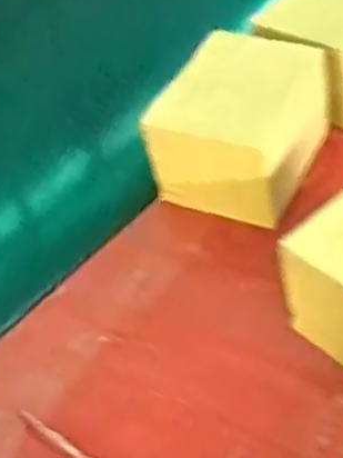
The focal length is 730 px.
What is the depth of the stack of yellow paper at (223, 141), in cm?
71.3
